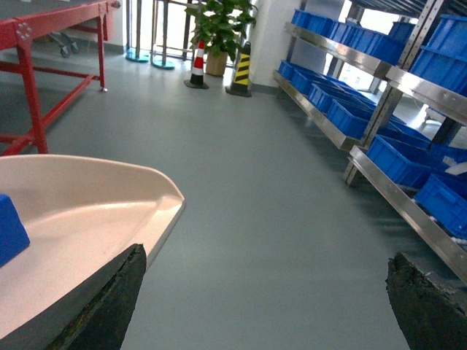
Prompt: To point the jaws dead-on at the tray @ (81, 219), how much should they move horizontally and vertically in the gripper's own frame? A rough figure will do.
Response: left 15 cm and down 9 cm

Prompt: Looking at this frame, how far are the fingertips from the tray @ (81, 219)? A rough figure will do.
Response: about 22 cm

